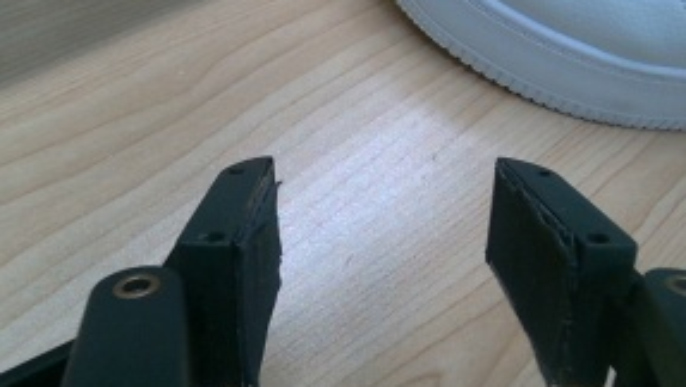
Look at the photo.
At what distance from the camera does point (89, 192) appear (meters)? Its depth is about 0.155 m.
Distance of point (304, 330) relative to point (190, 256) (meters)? They're about 0.075 m apart.
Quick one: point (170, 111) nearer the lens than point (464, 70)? Yes.
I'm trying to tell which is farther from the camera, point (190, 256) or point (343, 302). My answer is point (343, 302).
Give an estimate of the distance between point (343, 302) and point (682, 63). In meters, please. Approximately 0.145 m.
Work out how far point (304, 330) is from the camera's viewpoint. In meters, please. I'd estimate 0.146 m.
